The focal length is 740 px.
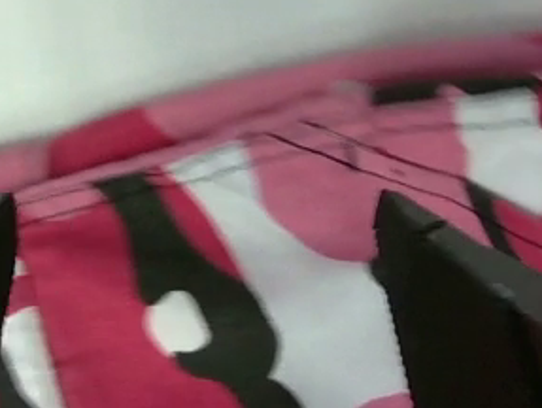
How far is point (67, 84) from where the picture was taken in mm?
278

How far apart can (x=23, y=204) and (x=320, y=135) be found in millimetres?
114

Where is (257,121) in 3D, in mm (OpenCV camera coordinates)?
(-4, -27, 242)

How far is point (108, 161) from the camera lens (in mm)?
267

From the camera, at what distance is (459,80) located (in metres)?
0.215

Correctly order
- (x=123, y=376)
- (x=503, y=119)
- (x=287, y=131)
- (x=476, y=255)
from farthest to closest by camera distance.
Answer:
(x=123, y=376) > (x=287, y=131) > (x=503, y=119) > (x=476, y=255)

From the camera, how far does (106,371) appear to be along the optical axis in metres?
0.270

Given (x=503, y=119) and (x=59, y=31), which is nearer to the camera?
(x=503, y=119)

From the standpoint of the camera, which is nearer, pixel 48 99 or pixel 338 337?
pixel 338 337

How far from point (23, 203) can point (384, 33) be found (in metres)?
0.143

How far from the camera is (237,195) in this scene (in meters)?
0.251

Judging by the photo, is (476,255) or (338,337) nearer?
(476,255)

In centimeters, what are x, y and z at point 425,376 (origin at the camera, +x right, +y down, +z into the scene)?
(2.5, 2.8, 12.8)

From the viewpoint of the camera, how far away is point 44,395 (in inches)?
11.00

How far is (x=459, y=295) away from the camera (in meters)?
0.109

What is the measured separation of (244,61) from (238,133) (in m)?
0.028

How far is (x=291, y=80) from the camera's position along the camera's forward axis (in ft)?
0.801

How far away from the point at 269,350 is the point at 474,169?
8.9 centimetres

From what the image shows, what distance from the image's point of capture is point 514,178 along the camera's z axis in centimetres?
21.7

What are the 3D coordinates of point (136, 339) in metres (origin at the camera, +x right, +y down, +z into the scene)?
(-0.048, 0.047, 0.264)

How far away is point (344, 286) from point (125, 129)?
0.095 m

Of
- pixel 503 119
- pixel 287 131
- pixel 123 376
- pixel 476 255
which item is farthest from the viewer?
pixel 123 376

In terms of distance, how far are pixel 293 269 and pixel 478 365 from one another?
0.147 metres
